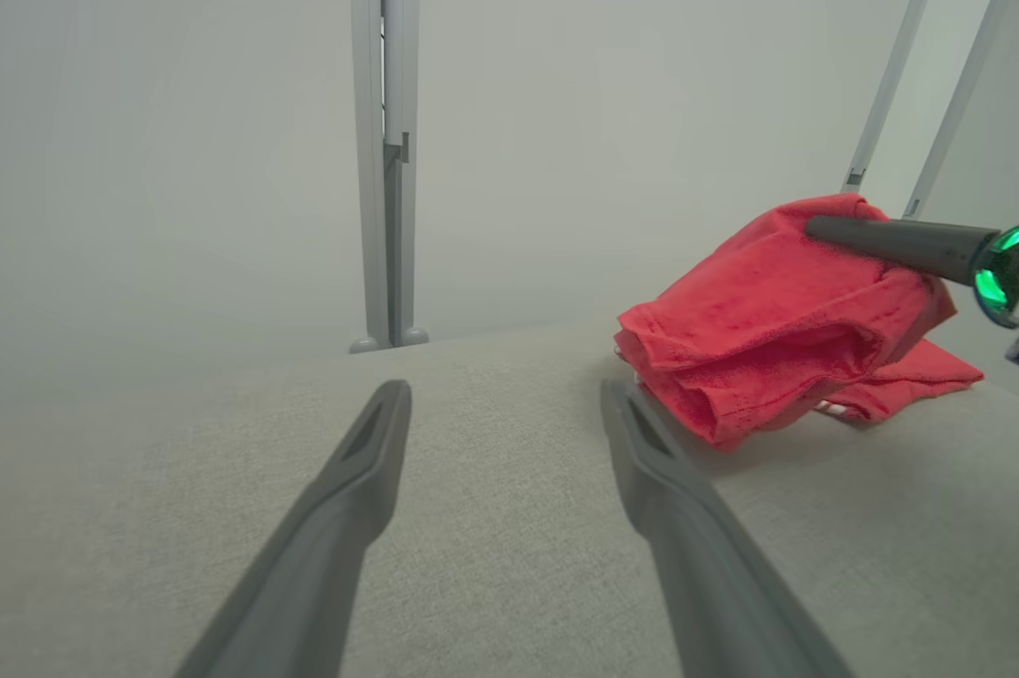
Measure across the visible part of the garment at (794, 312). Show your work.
True size: about 13.0 cm
Endpoints: (665, 405), (870, 258)
Size in the image = sqrt((870 - 665)^2 + (405 - 258)^2) = 252 px
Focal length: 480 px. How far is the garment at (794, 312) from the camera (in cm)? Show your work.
Depth = focal length * true size / size in the image = 480 * 13.0 / 252 = 24.8 cm
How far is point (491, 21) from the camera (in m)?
0.563
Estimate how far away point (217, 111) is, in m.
0.475
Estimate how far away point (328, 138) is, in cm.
53.5
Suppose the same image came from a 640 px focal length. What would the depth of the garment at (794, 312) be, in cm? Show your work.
Depth = focal length * true size / size in the image = 640 * 13.0 / 252 = 33.0 cm
